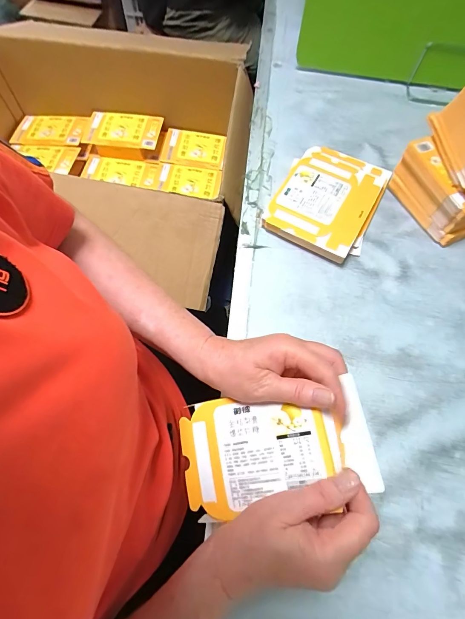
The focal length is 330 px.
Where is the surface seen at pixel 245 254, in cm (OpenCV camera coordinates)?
(2.0, -8.4, 50.7)

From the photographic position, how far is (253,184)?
558 mm

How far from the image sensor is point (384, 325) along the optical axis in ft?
1.527

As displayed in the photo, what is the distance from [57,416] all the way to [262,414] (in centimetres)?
17.7

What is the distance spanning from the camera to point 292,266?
49.6 cm

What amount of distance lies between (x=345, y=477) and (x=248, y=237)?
35.6 cm

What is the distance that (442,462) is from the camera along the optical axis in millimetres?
393

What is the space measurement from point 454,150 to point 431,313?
23.1cm

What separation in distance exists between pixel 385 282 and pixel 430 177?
0.172 metres

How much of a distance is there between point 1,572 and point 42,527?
0.068ft

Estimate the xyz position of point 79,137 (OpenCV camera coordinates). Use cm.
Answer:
(-35.2, -39.7, 76.8)

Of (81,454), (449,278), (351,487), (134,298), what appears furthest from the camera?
(449,278)

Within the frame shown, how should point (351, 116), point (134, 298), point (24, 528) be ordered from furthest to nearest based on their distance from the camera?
1. point (351, 116)
2. point (134, 298)
3. point (24, 528)

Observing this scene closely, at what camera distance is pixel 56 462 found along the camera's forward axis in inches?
6.80

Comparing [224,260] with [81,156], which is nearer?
[224,260]

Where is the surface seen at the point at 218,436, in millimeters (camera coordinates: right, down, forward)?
(-13, 120, 315)

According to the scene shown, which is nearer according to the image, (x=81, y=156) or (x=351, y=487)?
(x=351, y=487)

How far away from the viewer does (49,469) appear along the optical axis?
16.9cm

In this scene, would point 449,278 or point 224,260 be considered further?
point 224,260

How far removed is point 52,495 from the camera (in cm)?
16.8

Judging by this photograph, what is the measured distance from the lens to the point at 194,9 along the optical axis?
88.3cm

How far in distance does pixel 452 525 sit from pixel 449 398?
141 mm

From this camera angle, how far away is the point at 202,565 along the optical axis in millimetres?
253
